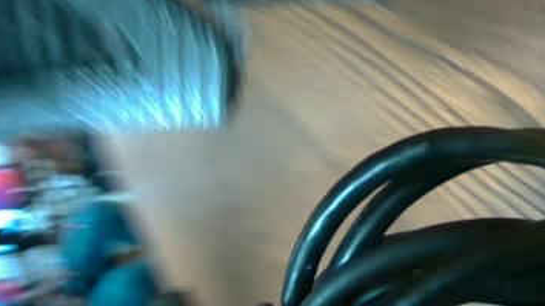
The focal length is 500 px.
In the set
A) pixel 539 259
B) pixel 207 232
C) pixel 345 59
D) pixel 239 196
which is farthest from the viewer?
pixel 207 232

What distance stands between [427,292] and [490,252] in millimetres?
11

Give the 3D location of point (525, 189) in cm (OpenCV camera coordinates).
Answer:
(7.3, 1.1, 13.6)

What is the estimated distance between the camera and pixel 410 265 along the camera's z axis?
77 millimetres

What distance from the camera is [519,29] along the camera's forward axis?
131mm

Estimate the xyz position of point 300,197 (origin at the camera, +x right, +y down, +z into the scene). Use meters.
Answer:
(0.016, 0.023, 0.262)

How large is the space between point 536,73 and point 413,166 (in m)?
0.070

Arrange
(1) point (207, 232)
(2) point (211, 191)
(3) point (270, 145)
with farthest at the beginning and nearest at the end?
(1) point (207, 232) > (2) point (211, 191) > (3) point (270, 145)

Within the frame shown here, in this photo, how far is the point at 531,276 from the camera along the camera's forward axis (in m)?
0.071

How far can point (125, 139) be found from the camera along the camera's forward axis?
668 millimetres

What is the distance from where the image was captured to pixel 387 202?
8.7 cm

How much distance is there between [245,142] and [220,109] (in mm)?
238

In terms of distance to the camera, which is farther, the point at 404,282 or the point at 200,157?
the point at 200,157

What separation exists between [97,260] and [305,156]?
6.105 feet

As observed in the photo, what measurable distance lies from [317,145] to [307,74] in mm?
34

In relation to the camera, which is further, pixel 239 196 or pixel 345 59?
pixel 239 196

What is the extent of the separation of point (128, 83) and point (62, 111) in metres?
0.015

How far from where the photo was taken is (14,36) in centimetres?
8.7

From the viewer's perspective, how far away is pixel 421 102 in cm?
17.0

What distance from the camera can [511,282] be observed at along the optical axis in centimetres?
7.1

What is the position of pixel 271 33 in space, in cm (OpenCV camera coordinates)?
(0.0, -6.2, 25.9)

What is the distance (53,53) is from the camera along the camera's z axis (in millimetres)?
86

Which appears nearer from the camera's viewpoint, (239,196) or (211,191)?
(239,196)
